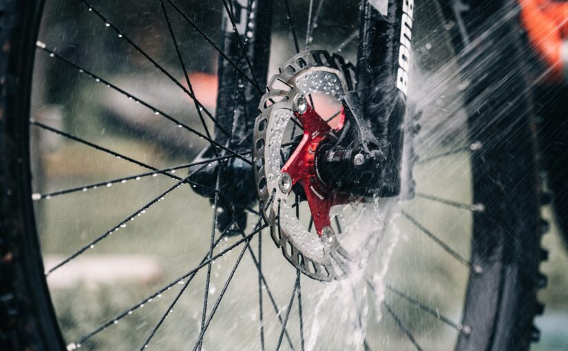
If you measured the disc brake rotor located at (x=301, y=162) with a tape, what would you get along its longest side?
17.0 cm
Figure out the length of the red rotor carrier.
10.3 cm
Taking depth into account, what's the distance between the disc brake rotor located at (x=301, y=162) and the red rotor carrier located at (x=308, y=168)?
0.9 cm
